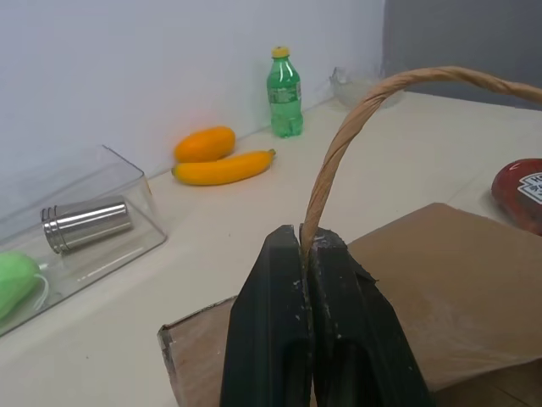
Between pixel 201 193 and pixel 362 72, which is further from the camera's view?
pixel 362 72

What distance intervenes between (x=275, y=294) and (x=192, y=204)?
0.436 metres

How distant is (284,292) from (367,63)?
909mm

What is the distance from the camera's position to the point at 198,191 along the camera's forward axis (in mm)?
518

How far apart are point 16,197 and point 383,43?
2.846 ft

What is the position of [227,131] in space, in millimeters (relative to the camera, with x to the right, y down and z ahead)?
(-77, -133, 601)

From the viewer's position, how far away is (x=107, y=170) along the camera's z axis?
519 millimetres

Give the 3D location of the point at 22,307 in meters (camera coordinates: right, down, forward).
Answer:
(-0.257, 0.107, 0.343)

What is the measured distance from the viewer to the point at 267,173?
0.539 metres

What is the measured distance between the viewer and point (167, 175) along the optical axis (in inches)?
22.77

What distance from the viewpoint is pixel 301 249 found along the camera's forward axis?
0.078 m

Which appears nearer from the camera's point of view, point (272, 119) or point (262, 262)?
point (262, 262)

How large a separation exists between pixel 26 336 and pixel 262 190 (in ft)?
1.057

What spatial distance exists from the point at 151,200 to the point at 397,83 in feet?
1.275

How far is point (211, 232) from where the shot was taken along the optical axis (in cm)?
42.4

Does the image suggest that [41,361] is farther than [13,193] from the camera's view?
No

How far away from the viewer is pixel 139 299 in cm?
34.5

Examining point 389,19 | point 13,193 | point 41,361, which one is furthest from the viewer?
point 389,19

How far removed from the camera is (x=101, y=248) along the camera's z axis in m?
0.418

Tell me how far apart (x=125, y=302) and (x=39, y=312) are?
0.300ft

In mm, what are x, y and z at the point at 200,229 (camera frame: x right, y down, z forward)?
(-90, 32, 432)

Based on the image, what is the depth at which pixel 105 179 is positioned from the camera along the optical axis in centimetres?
51.9

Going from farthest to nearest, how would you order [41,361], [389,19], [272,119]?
[389,19], [272,119], [41,361]
